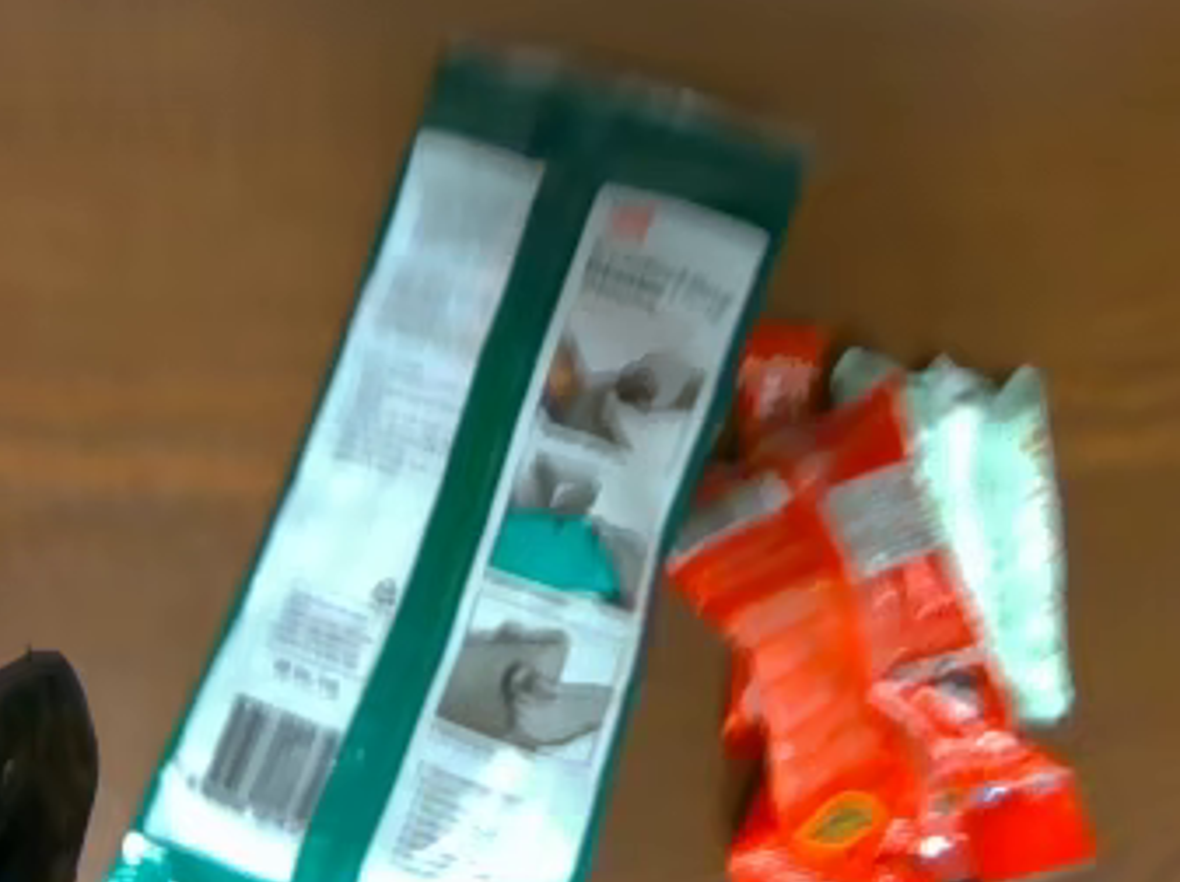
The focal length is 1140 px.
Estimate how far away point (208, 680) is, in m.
0.365
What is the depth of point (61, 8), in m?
0.421
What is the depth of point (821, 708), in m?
0.354
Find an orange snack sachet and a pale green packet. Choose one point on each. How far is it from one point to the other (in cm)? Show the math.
Orange snack sachet: pixel (915, 810), depth: about 35.9 cm
Pale green packet: pixel (372, 803), depth: about 34.2 cm
Gap in the image plane: about 16.9 cm
Depth gap = 35.9 - 34.2 = 1.7 cm
Total distance = sqrt(gap in the image plane^2 + depth gap^2) = sqrt(16.9^2 + 1.7^2) = 17.0 cm
